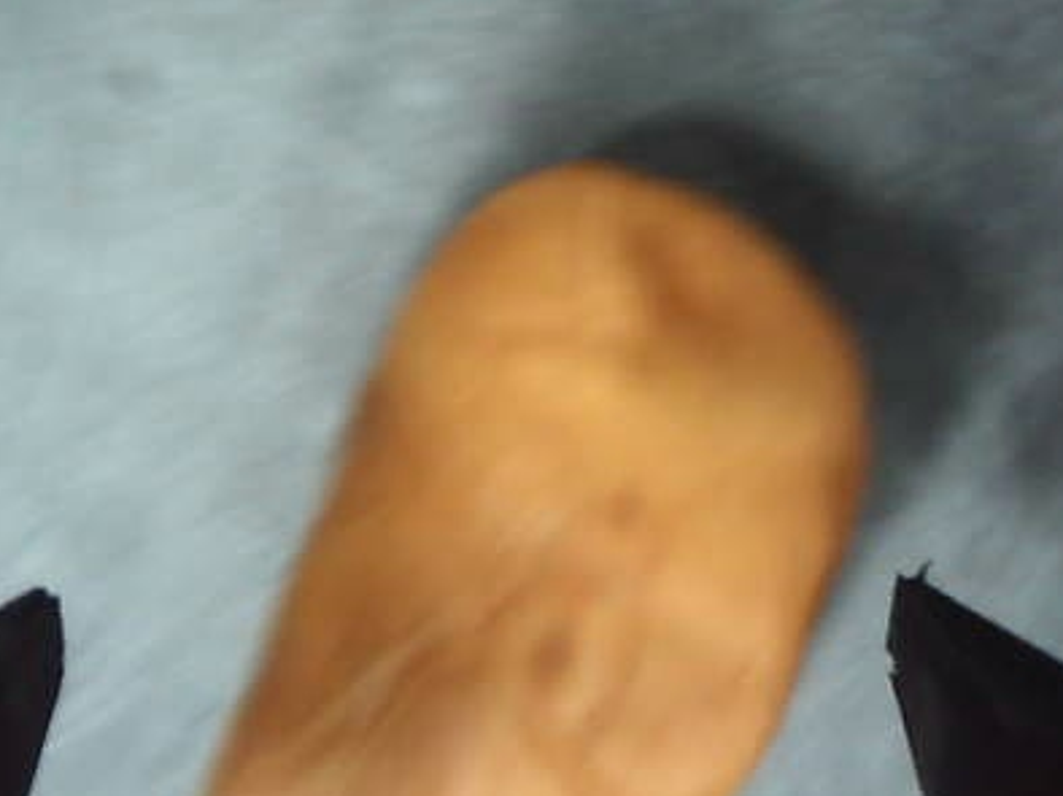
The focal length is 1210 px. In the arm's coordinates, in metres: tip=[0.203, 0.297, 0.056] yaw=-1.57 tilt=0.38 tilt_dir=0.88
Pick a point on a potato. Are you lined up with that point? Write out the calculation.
Potato: at (570, 559)
Going straight down, the gripper lands at: (484, 625)
Gap right in the picture ~ 0.011 m
Gap up in the picture ~ 0.011 m
Picture right, in the arm's axes = (cos(yaw), sin(yaw)) = (cos(-1.57), sin(-1.57)) = (0.001, -1.000)
Picture up, in the arm's axes = (-sin(yaw), cos(yaw)) = (1.000, 0.001)
Move = gap right * picture right + gap up * picture up = 0.011 * (0.001, -1.000) + 0.011 * (1.000, 0.001) = (0.011, -0.011) m
Goal = tip + move = (0.203, 0.297) + (0.011, -0.011) = (0.214, 0.286) m
Length of the move = sqrt(0.011**2 + (-0.011)**2) = 0.016 m
Lined up (within 0.02 m)? 0.016 < 0.02, so yes
